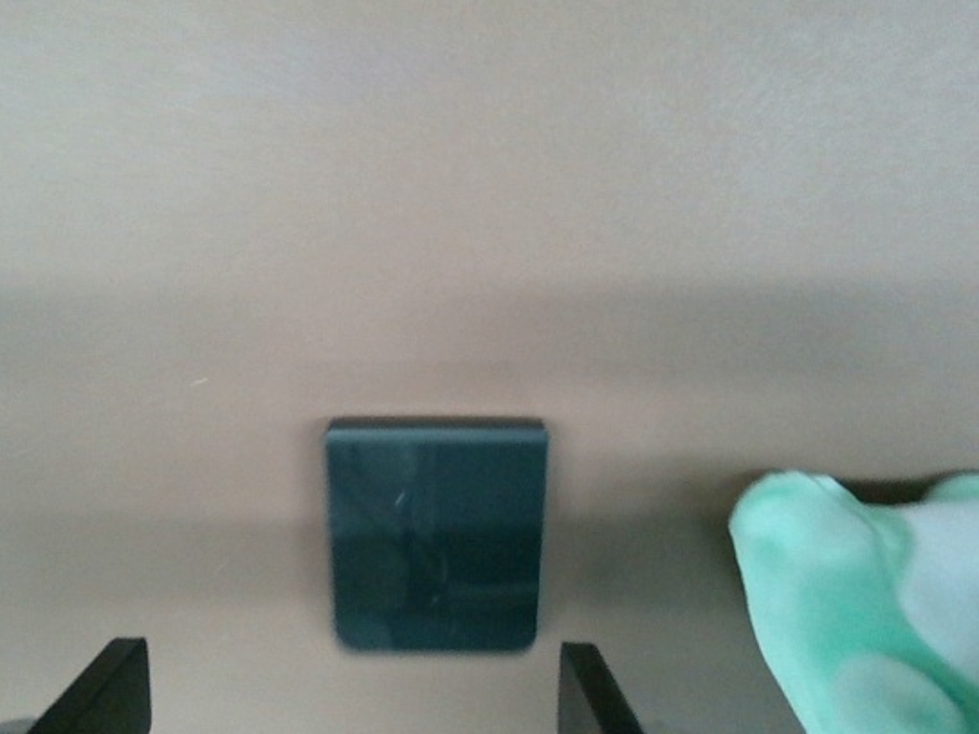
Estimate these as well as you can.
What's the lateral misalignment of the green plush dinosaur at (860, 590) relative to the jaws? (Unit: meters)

right 0.134 meters

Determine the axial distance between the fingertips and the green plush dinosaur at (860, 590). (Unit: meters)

about 0.022 meters

